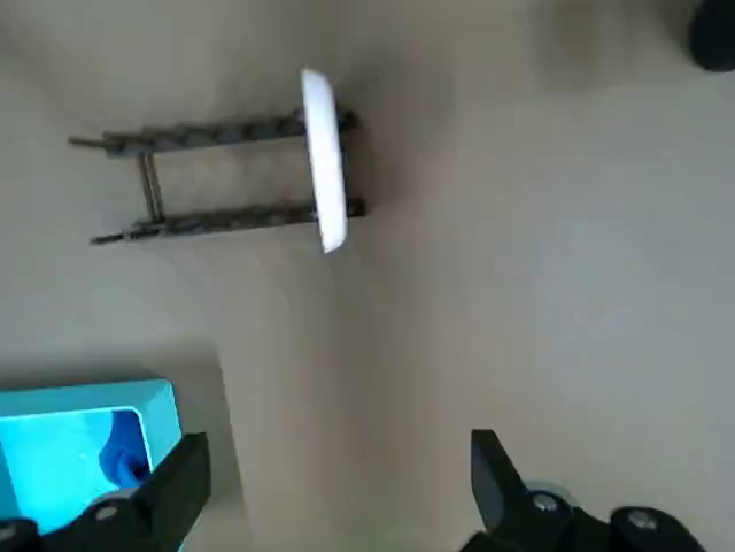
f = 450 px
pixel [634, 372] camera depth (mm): 613
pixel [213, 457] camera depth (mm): 642
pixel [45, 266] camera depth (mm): 587
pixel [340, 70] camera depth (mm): 536
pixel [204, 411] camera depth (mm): 627
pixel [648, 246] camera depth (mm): 578
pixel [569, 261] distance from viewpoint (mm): 582
